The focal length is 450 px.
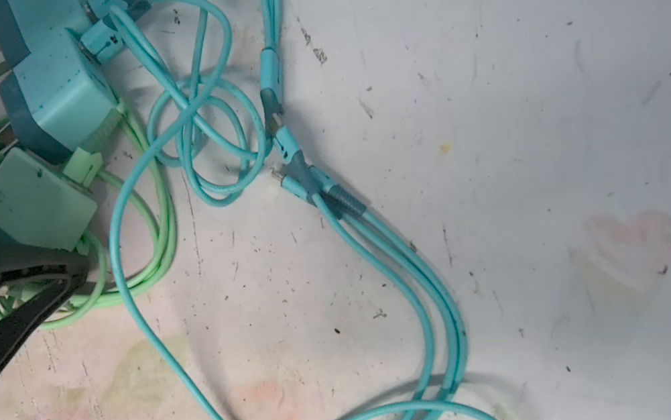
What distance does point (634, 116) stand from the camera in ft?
0.751

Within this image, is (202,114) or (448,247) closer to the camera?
(448,247)

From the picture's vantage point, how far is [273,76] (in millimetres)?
228

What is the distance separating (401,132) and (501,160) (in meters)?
0.046

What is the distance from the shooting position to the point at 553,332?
202 mm

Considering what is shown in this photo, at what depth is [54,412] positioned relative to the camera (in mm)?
194

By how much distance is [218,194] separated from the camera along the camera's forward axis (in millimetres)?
224

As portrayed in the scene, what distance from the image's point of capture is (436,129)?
9.07 inches

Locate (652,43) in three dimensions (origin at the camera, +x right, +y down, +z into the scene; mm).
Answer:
(136, -65, 239)

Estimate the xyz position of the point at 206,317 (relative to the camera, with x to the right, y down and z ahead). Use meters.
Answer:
(-0.062, 0.048, 0.206)

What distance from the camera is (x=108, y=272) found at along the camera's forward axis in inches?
8.45

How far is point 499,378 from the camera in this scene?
0.643 ft

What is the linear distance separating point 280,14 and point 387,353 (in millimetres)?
168

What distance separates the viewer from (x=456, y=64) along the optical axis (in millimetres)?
240

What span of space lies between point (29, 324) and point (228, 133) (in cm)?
12.5

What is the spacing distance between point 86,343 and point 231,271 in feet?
0.267

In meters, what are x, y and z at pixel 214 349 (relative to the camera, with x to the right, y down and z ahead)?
(-0.058, 0.062, 0.202)

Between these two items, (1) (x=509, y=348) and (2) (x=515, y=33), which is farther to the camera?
(2) (x=515, y=33)

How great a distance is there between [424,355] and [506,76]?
0.126 m

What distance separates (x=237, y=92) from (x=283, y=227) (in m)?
0.060

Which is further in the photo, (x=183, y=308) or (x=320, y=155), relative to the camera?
(x=320, y=155)
